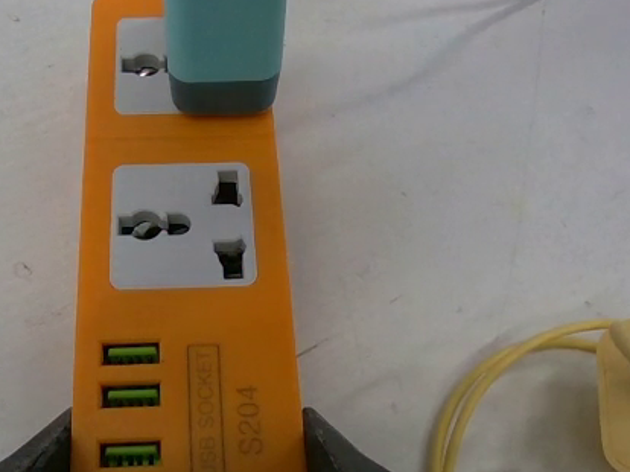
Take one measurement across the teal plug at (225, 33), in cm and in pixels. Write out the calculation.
Physical span ≈ 2.6 cm
Endpoints: (165, 33), (283, 33)
Apparent span = 283 - 165 = 118 px
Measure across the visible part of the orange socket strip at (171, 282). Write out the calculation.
Physical span ≈ 4.7 cm
Endpoints: (79, 282), (288, 282)
Apparent span = 288 - 79 = 209 px
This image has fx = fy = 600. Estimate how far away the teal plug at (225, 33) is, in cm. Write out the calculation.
Depth = focal length × physical span / apparent span = 600 × 2.6 / 118 = 13.2 cm
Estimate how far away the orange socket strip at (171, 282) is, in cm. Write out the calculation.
Depth = focal length × physical span / apparent span = 600 × 4.7 / 209 = 13.5 cm
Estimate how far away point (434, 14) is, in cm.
22.5
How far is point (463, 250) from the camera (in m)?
0.188
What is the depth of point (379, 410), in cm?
16.4
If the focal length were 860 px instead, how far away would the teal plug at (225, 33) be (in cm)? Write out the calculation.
Depth = focal length × physical span / apparent span = 860 × 2.6 / 118 = 18.9 cm
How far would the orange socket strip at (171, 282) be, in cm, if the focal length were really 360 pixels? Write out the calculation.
Depth = focal length × physical span / apparent span = 360 × 4.7 / 209 = 8.1 cm
